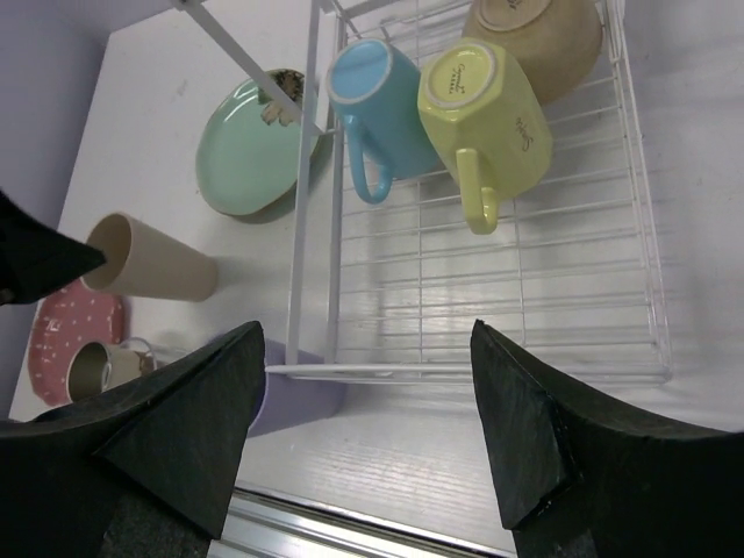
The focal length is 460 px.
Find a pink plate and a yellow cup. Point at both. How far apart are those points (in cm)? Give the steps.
Pink plate: at (76, 316), depth ≈ 67.2 cm
Yellow cup: at (484, 122), depth ≈ 29.0 cm
Offset across the image ≈ 54.3 cm
Depth offset = 67.2 - 29.0 = 38.2 cm
Distance = sqrt(offset across the image^2 + depth offset^2) = sqrt(54.3^2 + 38.2^2) = 66.4 cm
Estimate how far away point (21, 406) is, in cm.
69.6
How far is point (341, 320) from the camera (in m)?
0.472
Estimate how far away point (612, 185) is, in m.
0.385
